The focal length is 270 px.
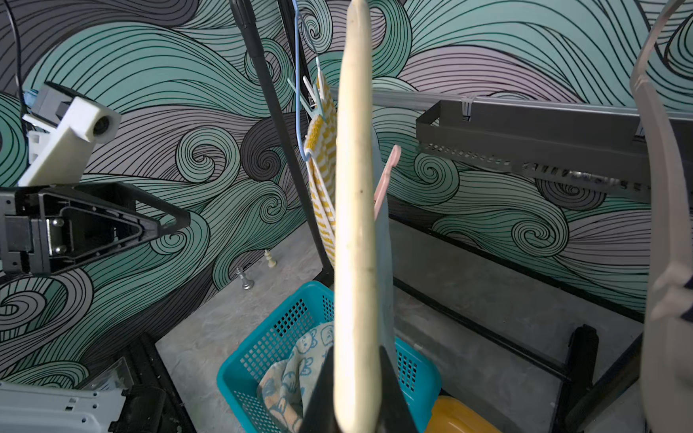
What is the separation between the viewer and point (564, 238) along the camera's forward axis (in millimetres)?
596

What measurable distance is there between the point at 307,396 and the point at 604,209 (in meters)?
0.667

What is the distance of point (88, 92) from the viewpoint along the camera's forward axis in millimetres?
520

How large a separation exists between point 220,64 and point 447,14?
1.778 feet

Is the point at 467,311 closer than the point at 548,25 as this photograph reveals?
No

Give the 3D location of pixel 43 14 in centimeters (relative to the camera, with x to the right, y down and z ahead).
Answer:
(-51.0, -31.6, 45.2)

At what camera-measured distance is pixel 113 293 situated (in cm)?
67.1

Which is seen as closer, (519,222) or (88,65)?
(88,65)

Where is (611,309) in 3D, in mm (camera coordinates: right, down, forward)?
(591, 193, 584)

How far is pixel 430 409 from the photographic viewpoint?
17.08 inches

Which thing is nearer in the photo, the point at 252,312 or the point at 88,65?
the point at 88,65

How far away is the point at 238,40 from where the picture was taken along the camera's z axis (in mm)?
681

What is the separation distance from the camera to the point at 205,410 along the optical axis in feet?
1.888

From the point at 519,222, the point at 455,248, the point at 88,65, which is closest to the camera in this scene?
the point at 88,65

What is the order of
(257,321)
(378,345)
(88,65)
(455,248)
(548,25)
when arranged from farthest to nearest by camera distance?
(455,248), (257,321), (88,65), (548,25), (378,345)

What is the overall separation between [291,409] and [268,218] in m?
0.584

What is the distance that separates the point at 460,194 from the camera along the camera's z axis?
0.725m

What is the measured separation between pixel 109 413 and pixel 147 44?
0.640m

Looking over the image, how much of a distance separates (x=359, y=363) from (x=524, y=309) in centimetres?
69.3

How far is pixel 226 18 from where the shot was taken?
64.5 cm

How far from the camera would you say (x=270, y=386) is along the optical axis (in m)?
0.522

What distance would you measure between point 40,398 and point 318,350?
422 millimetres

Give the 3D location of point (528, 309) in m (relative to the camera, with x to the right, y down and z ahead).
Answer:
(0.416, 0.198, 0.603)
